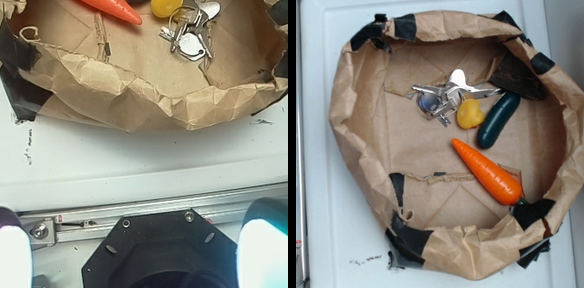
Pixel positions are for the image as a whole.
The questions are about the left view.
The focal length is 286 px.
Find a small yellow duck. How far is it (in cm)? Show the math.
Location: (167, 0)
Edge pixels: (150, 2), (182, 2)
Apparent size = 182 - 150 = 32 px
True size: about 3.2 cm
Depth = focal length * true size / apparent size = 286 * 3.2 / 32 = 28.6 cm
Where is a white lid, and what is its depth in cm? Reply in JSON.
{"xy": [147, 154], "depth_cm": 29.7}
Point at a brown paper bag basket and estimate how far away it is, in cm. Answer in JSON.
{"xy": [122, 90], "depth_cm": 19.0}
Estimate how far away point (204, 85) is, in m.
0.295
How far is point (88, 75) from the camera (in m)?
0.191
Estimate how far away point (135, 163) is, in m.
0.297
